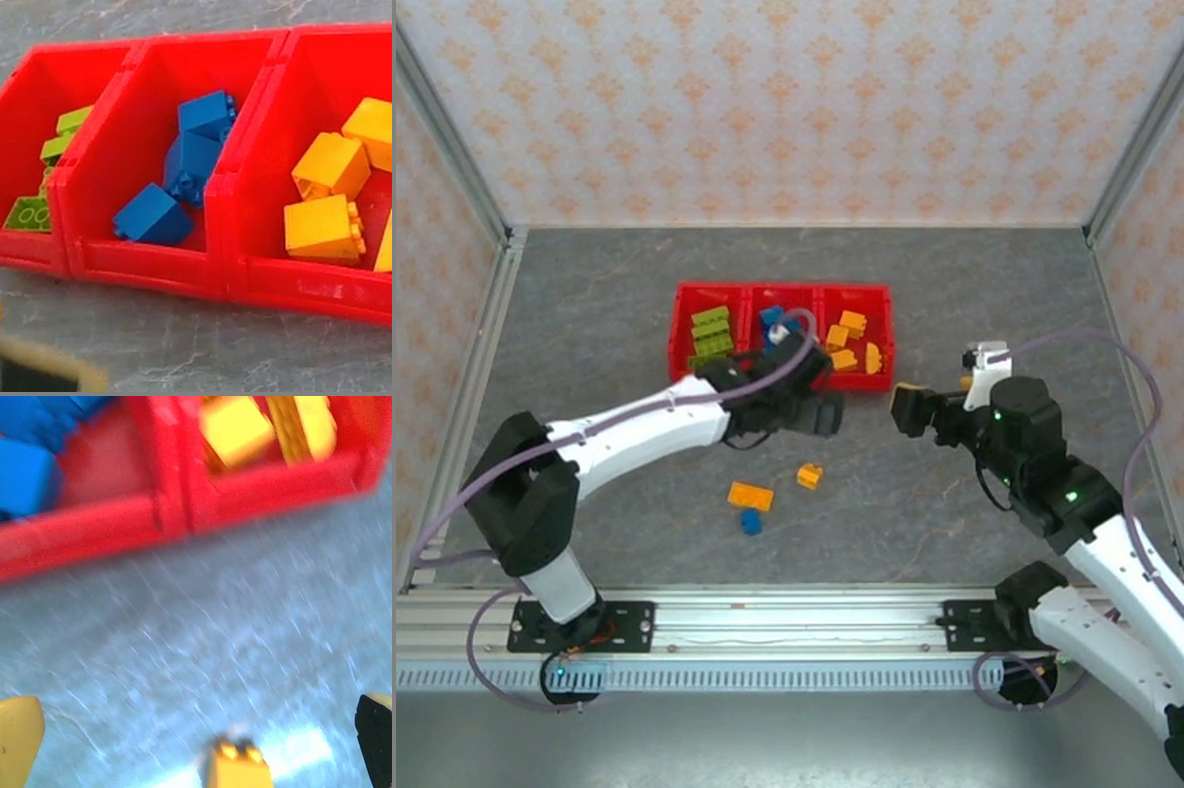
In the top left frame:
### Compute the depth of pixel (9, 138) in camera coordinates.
0.516 m.

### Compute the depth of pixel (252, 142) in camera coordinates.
0.346 m.

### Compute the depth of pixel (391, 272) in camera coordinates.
0.309 m.

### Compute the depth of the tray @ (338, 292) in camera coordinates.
0.308 m.

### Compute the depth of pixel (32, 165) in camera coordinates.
0.534 m.

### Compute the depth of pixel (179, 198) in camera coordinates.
0.433 m.

